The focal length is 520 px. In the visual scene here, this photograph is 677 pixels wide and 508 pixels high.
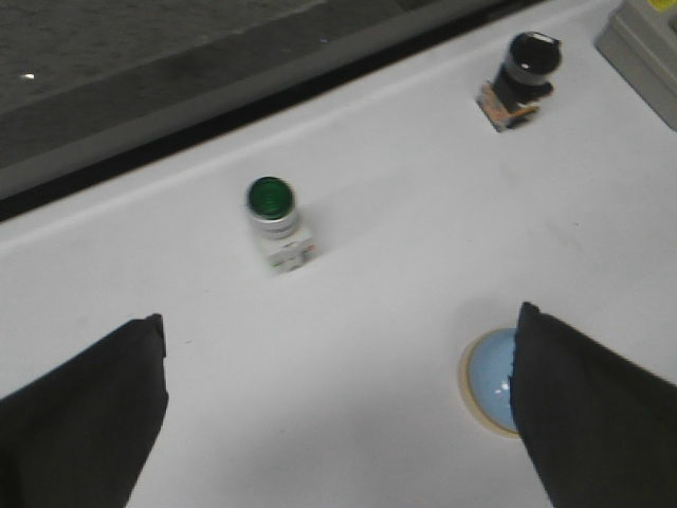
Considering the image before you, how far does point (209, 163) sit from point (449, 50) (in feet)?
0.695

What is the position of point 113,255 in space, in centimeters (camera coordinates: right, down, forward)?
(-14.5, 1.6, 33.5)

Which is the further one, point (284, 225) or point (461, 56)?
point (461, 56)

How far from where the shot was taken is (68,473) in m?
0.070

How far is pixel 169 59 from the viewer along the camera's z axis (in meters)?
0.285

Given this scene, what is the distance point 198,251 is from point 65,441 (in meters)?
0.276

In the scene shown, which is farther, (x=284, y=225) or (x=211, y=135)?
(x=211, y=135)

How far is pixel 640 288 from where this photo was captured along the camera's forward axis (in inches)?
13.68

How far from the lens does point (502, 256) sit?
35.1 cm

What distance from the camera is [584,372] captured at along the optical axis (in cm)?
8.2

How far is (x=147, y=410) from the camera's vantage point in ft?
0.308

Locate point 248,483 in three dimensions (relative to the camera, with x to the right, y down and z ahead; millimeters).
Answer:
(-50, 139, 288)

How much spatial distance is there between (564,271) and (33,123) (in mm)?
331

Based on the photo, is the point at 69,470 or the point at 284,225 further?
the point at 284,225

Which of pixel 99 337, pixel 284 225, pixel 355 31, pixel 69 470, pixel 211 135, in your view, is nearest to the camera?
pixel 69 470

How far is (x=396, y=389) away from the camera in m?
0.312

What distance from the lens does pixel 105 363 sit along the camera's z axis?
83 millimetres

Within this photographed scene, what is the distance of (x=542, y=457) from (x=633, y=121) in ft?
1.271

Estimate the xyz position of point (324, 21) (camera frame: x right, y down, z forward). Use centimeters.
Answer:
(-0.9, -12.6, 31.4)

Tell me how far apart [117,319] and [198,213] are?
83 mm

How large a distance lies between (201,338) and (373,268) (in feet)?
0.385

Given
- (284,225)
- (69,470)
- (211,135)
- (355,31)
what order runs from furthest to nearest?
(211,135)
(355,31)
(284,225)
(69,470)

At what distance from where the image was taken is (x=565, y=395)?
86 millimetres
